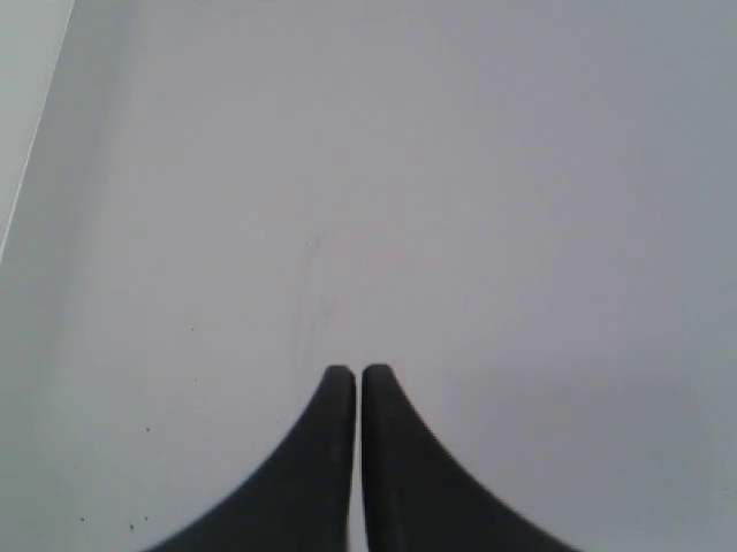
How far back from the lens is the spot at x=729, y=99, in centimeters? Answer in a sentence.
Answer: The estimated depth of the spot at x=729, y=99 from the camera is 31.0 centimeters.
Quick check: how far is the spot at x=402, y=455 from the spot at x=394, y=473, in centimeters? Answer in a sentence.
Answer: The distance from the spot at x=402, y=455 to the spot at x=394, y=473 is 0.5 centimeters.
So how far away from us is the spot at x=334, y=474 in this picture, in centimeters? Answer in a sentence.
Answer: The z-distance from the camera to the spot at x=334, y=474 is 7.6 centimeters.
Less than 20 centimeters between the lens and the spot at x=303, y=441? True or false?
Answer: True.
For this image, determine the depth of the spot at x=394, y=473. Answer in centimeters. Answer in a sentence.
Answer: From where the picture was taken, the spot at x=394, y=473 is about 7.6 centimeters away.
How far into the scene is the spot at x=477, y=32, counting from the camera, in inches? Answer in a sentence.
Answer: The camera is separated from the spot at x=477, y=32 by 14.4 inches.
